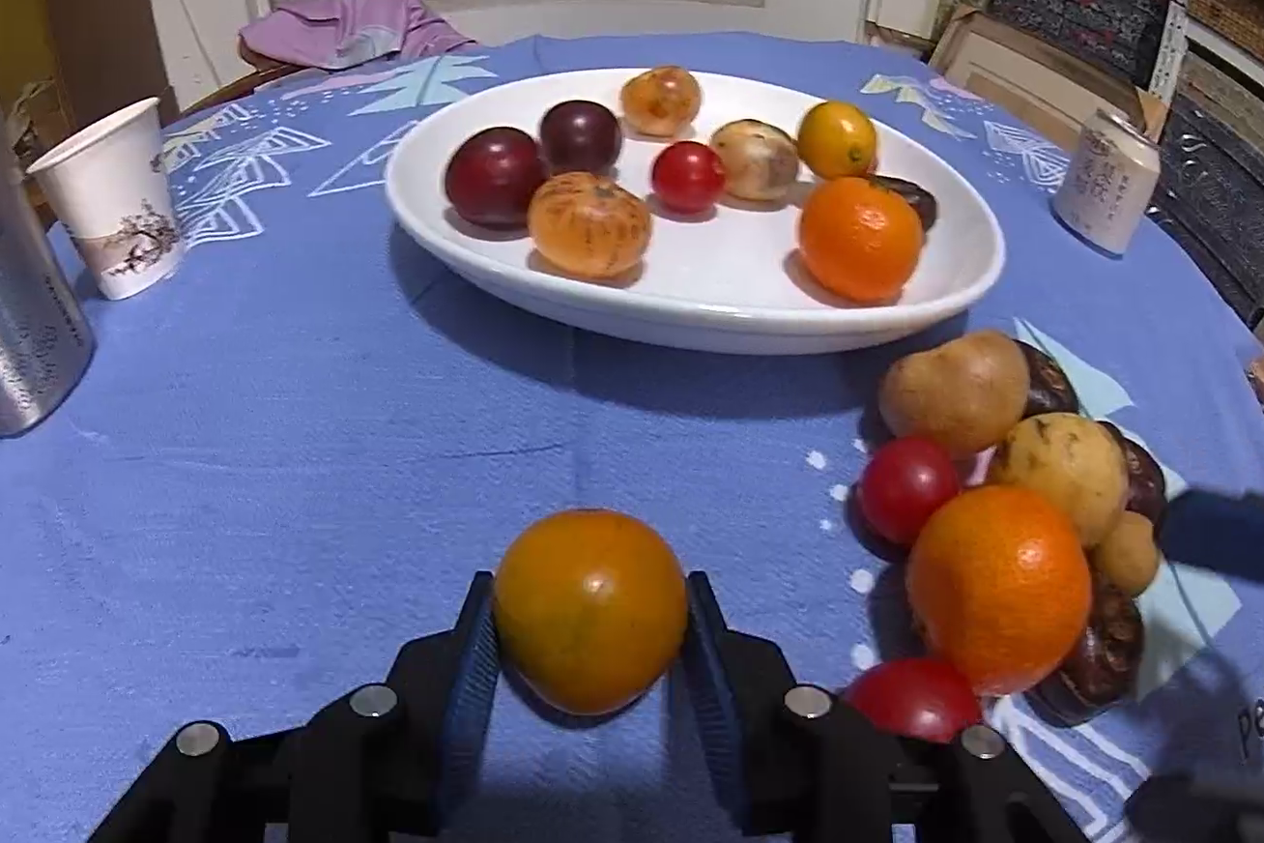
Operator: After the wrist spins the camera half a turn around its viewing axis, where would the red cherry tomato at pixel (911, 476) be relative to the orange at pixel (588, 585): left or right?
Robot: left
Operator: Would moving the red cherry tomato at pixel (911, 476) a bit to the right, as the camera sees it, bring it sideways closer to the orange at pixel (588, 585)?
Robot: no
